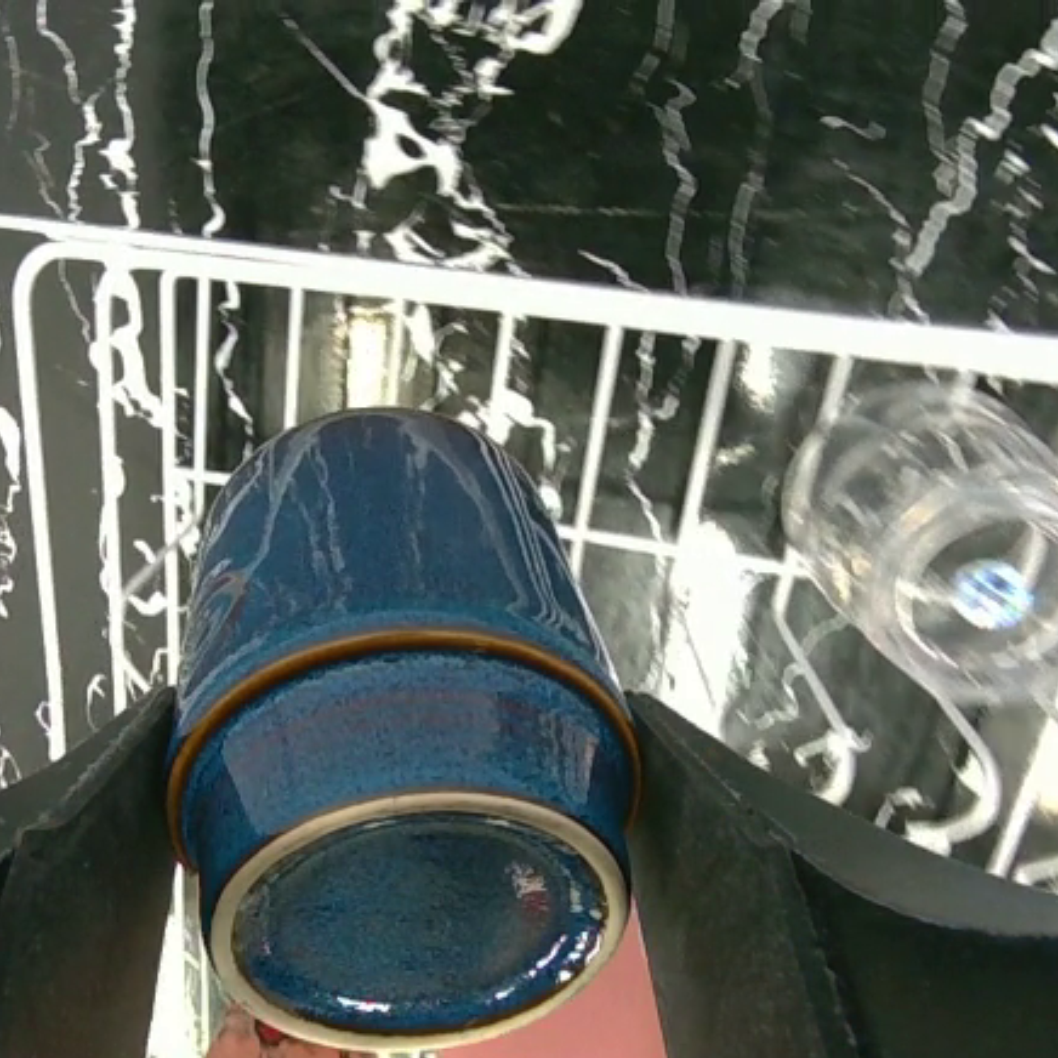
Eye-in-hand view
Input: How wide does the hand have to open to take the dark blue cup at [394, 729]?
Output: Around 0.056 m.
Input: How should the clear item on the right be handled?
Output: Grip it gently and avoid knocking it against the rack, since it looks like it could be breakable.
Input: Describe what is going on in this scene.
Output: A dark gripper is holding a glossy blue cup with its base facing the camera. Behind it is a white wire rack with a clear, glass-like item on the right. The surface underneath is shiny black with white marble-like veins.
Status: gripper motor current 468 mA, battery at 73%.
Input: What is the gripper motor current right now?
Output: The gripper motor current is 468 mA.
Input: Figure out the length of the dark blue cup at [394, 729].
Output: Around 0.094 m.
